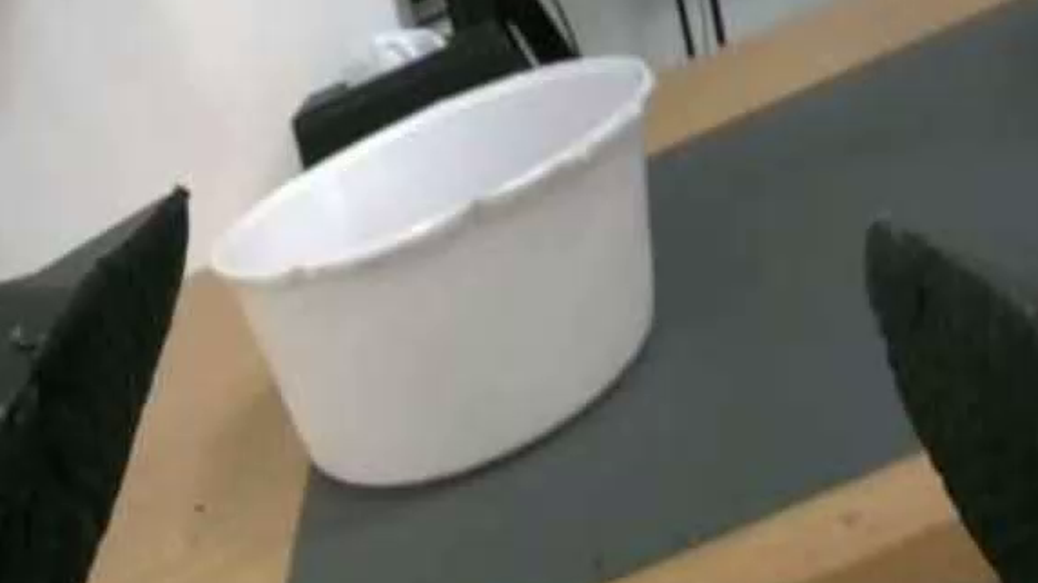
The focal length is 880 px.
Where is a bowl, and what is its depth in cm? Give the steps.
Pixel: (456, 280)
Opposite edges: (274, 380), (646, 190)
Size in pixels = sqrt((646 - 274)**2 + (380 - 190)**2) = 418 px
True size ~ 18.4 cm
Distance = focal length * true size / size in pixels = 880 * 18.4 / 418 = 38.7 cm
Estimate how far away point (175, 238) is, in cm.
12.6
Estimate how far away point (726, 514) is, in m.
0.316
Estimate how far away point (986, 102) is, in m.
0.515
